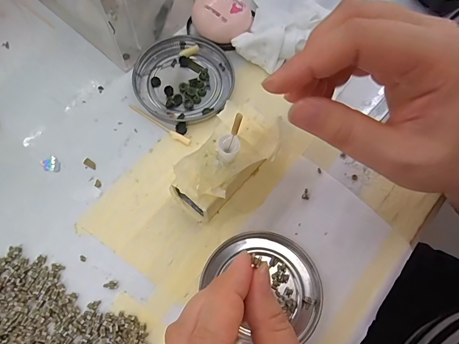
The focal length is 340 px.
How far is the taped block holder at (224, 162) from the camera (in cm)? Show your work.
Edge pixels: (265, 117), (186, 212)
Actual span ≈ 8.6 cm
Span in pixels = √((265 − 186)² + (212 − 117)²) = 124 px
Depth = focal length × actual span / span in pixels = 340 × 8.6 / 124 = 23.6 cm
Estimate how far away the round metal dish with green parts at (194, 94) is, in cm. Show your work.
Edge pixels: (131, 80), (234, 80)
Actual span ≈ 8.4 cm
Span in pixels = 234 − 131 = 103 px
Depth = focal length × actual span / span in pixels = 340 × 8.4 / 103 = 27.7 cm
